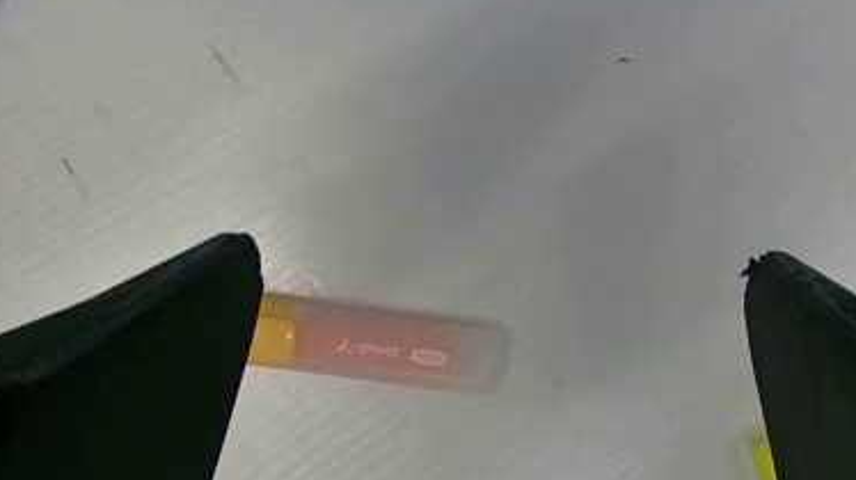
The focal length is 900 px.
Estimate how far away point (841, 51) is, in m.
0.357
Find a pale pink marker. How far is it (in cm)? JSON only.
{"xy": [312, 337], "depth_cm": 31.1}
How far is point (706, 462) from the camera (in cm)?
34.6
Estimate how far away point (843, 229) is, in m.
0.356
